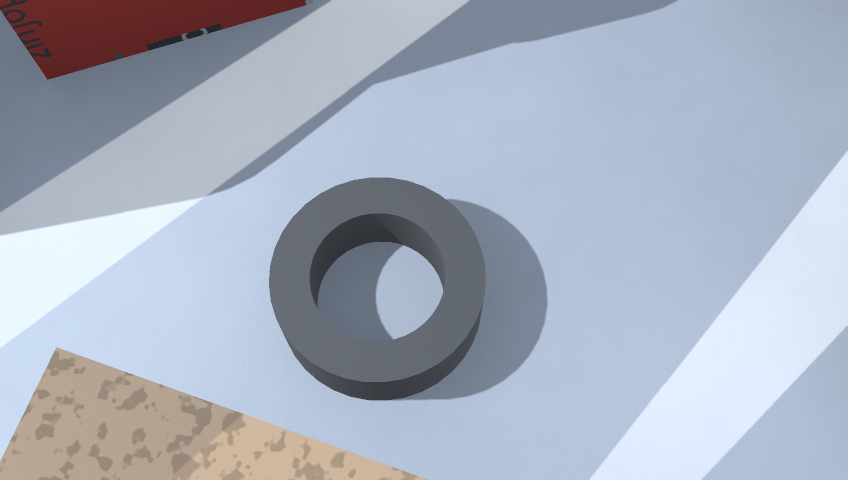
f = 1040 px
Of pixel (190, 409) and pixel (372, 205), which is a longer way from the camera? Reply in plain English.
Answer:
That would be pixel (372, 205).
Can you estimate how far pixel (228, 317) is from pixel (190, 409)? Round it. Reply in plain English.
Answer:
About 13 cm, straight-line.
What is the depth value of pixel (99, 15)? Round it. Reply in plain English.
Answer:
About 27 cm from the camera.
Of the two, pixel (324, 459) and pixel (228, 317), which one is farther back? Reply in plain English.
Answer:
Pixel (228, 317) is farther.
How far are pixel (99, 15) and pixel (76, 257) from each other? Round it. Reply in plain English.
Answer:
About 6 cm.
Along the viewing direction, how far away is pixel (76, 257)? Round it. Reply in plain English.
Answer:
27 cm.
